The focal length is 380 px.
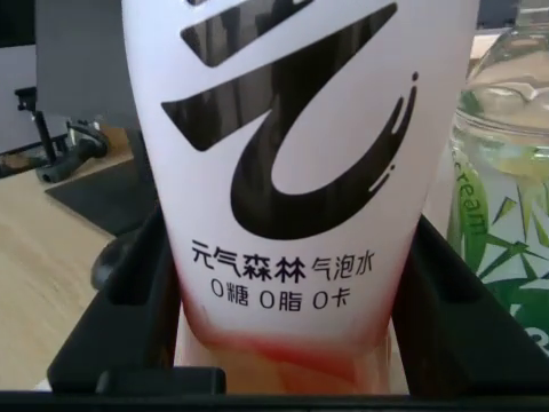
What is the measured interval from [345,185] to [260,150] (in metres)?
0.02

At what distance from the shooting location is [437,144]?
71 mm

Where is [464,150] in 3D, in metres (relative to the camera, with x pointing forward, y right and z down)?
(0.135, 0.067, -0.019)

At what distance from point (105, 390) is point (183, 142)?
44 millimetres

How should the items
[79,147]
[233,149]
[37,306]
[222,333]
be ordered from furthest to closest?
[79,147], [37,306], [222,333], [233,149]

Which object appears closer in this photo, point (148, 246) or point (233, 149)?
point (233, 149)

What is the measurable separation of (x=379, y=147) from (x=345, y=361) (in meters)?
0.06

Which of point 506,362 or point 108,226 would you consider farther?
point 108,226

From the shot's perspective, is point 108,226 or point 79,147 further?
point 79,147

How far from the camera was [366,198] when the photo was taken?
69 millimetres

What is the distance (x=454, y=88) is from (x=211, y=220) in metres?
0.05

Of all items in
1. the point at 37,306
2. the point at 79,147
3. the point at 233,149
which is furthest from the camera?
the point at 79,147

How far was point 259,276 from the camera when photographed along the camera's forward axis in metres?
0.07

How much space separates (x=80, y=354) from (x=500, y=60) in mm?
142

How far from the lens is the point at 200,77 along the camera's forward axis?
0.06m

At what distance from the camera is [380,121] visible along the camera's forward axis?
61mm

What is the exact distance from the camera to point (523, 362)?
0.07m

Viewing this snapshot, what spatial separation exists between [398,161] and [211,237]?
38 millimetres

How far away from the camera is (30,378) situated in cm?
24.4

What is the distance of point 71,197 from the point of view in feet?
1.59

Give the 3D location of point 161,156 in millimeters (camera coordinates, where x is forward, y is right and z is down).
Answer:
(70, -21, -9)

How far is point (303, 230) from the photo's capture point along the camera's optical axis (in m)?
0.07

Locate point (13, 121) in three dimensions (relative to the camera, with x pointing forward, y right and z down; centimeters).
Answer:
(94.0, -68.0, -21.9)
